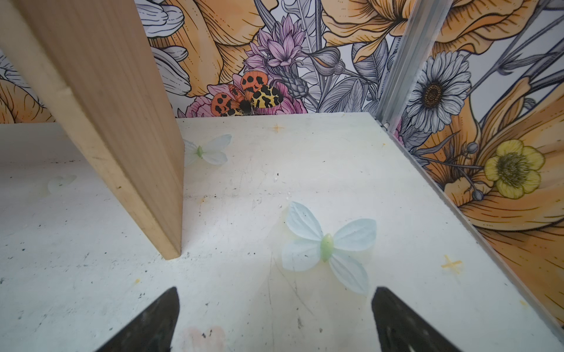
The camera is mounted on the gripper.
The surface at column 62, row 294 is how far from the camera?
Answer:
7.0 inches
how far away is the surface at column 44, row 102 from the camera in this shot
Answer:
3.6 inches
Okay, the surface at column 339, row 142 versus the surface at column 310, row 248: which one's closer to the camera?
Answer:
The surface at column 310, row 248
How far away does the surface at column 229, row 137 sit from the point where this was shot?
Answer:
13.8 inches
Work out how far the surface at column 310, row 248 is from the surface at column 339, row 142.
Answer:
8.0 inches
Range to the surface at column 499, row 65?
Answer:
9.8 inches
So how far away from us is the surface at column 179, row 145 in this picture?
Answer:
11.3 inches
